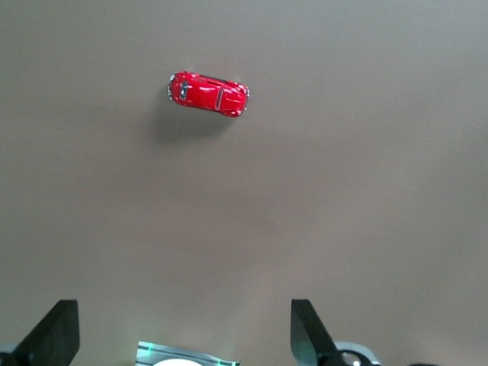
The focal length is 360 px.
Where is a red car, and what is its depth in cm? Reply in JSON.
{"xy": [189, 89], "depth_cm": 48.6}
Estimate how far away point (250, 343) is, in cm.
66.6
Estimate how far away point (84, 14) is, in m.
0.50
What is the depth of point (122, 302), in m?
0.65
